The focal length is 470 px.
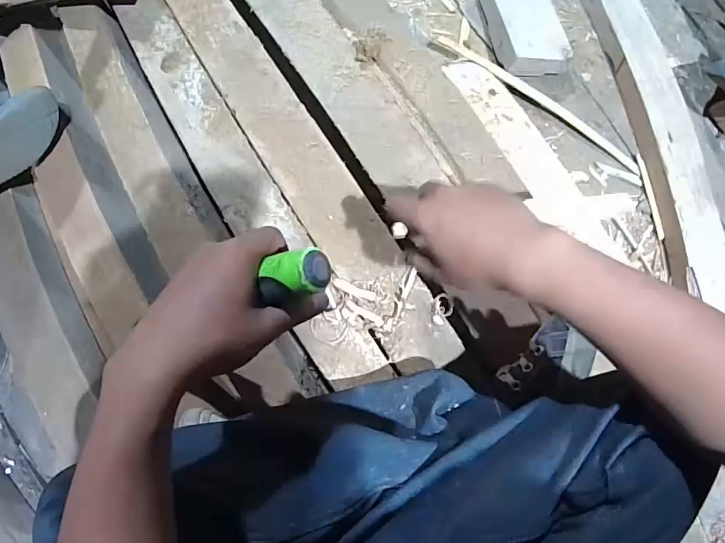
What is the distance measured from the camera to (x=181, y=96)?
525 mm

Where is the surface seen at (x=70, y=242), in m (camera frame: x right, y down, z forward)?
(-0.370, -0.045, 0.513)

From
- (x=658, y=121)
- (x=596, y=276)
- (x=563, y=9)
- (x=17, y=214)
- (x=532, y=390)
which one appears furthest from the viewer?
(x=563, y=9)

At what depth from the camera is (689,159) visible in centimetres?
60.0

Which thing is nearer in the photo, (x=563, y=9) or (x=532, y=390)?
(x=532, y=390)

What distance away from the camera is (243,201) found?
52.7 cm

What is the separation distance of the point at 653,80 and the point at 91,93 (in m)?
0.833

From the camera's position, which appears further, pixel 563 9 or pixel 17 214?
pixel 563 9

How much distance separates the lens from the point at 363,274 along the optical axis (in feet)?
1.684

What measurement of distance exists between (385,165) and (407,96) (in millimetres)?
92

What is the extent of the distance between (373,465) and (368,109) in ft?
1.257

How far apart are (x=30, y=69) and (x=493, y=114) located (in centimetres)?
69.1

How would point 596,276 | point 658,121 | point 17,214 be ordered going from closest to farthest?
1. point 596,276
2. point 17,214
3. point 658,121

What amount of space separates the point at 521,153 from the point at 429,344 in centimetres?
31.3

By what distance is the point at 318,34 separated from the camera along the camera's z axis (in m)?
0.527

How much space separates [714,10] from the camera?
27.87 inches

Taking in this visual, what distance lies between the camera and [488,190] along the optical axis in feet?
1.140

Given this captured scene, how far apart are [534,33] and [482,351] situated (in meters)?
0.470

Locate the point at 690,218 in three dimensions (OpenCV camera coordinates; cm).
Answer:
(49.7, -9.4, 59.2)

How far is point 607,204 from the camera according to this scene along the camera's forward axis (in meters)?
0.646

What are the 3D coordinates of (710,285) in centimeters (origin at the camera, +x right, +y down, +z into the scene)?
(53.1, 0.8, 57.8)

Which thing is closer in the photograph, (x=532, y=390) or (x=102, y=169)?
(x=532, y=390)

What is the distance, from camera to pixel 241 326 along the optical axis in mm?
275
